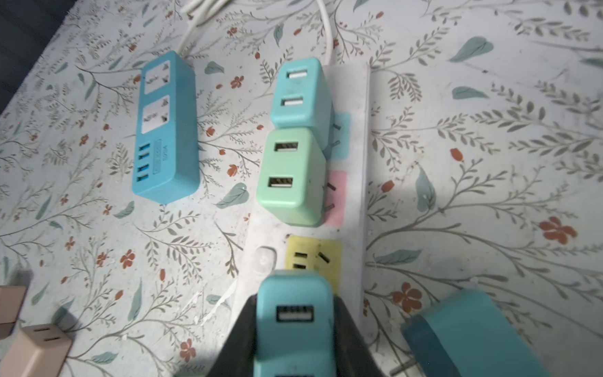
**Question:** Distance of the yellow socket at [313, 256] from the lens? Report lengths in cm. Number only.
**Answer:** 14.1

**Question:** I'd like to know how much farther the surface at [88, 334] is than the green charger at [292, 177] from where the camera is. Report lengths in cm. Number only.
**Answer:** 9.9

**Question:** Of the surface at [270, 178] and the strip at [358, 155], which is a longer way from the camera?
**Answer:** strip at [358, 155]

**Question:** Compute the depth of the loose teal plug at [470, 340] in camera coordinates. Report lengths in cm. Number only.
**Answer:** 11.3

